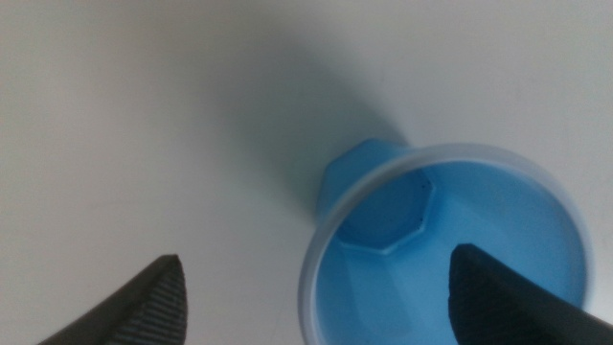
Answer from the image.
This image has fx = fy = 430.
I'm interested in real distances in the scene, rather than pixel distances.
Prompt: What's the as-the-crow-flies distance from the point at x=579, y=48 to the point at x=440, y=328?
Response: Approx. 0.128 metres.

Prompt: Guess how far the point at x=162, y=321 is from the lens.
Response: Approx. 0.103 metres.

Prompt: Give the depth of the point at x=440, y=328 relative to the camera.
Response: Approx. 0.178 metres.

Prompt: What's the camera's distance to the point at x=520, y=37?
Response: Approx. 0.175 metres.

